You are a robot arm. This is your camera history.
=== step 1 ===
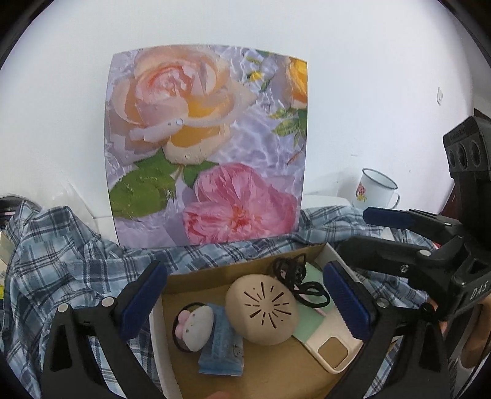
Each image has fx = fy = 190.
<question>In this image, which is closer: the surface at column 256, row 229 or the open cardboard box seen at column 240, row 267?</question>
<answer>The open cardboard box seen at column 240, row 267.</answer>
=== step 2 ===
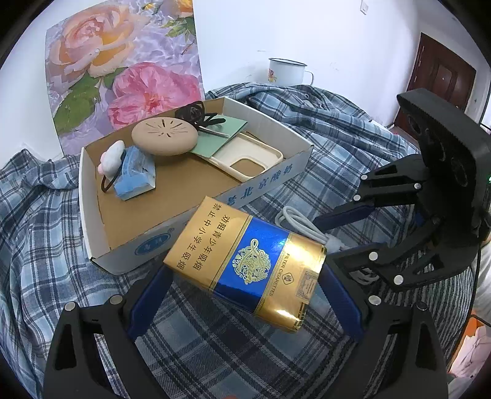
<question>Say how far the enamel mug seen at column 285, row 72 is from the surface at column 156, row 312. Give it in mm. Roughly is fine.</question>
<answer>524 mm.</answer>
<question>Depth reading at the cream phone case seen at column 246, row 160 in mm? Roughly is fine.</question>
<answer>232 mm.</answer>
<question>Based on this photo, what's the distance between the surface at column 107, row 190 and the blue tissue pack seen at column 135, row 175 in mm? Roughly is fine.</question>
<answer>59 mm.</answer>
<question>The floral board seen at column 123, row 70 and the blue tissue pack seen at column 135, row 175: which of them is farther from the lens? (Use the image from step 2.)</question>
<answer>The floral board.</answer>
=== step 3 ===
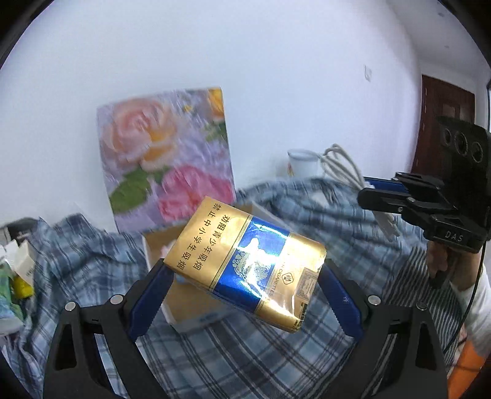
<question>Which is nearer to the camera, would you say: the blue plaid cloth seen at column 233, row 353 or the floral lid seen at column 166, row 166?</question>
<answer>The blue plaid cloth.</answer>
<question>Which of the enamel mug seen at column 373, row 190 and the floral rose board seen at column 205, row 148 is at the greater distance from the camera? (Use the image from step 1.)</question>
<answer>The enamel mug.</answer>
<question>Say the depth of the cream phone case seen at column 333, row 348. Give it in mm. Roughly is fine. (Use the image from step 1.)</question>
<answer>157 mm.</answer>
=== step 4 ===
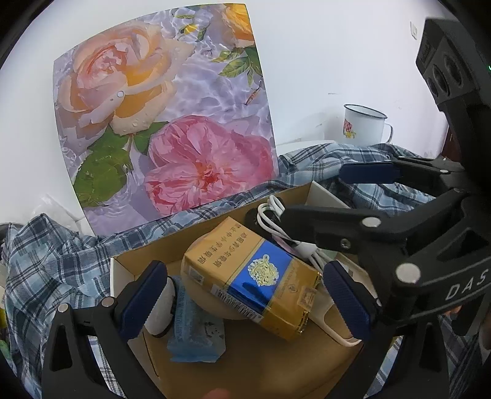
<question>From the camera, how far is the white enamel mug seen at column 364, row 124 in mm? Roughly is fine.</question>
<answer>308 mm.</answer>
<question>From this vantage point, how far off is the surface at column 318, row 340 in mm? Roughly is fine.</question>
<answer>120 mm.</answer>
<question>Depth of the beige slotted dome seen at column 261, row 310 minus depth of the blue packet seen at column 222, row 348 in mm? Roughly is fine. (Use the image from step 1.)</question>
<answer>28 mm.</answer>
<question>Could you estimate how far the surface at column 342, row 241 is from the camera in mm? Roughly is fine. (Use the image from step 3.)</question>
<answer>345 mm.</answer>
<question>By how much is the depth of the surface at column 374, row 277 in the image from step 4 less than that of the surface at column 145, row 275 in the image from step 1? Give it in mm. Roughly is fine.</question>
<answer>39 mm.</answer>
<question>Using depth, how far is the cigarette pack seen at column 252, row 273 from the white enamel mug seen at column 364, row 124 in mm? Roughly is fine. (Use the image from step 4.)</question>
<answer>375 mm.</answer>
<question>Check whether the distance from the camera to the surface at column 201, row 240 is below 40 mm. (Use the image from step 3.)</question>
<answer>No.</answer>
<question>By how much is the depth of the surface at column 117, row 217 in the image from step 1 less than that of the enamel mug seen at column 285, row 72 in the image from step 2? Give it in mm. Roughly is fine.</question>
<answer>161 mm.</answer>
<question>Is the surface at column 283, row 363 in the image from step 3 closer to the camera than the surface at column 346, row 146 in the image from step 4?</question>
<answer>Yes.</answer>
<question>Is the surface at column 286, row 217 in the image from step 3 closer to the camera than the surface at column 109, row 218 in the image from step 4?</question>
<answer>No.</answer>
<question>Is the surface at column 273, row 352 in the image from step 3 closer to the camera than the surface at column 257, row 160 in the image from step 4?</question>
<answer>Yes.</answer>
